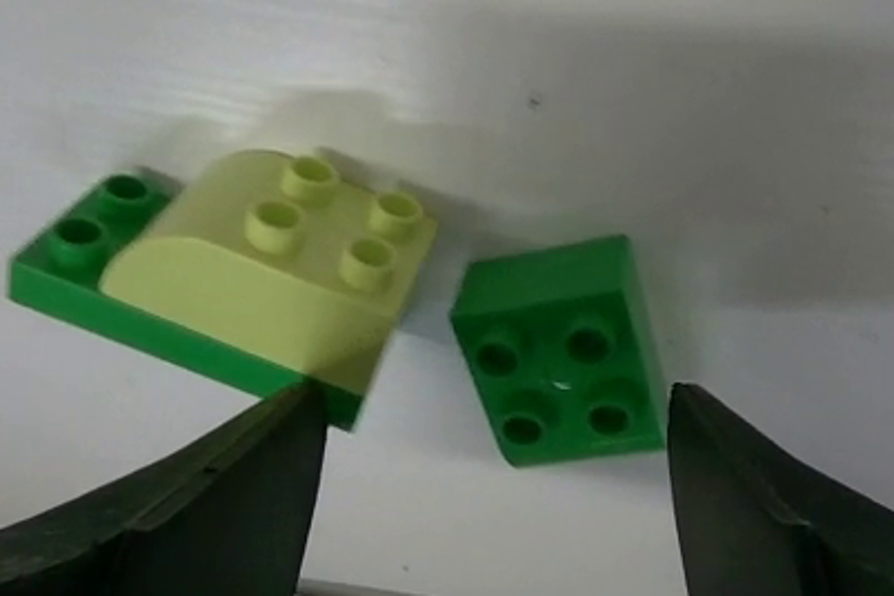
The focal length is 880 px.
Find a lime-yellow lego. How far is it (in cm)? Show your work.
Pixel: (276, 259)
Edges: (168, 208), (403, 304)
Apparent size = sqrt((403 - 168)**2 + (304 - 208)**2) = 254 px
Physical size ~ 4.1 cm
Depth = focal length * physical size / apparent size = 880 * 4.1 / 254 = 14.2 cm
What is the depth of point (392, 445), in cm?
19.6
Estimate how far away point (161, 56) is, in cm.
15.2
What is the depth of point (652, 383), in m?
0.16
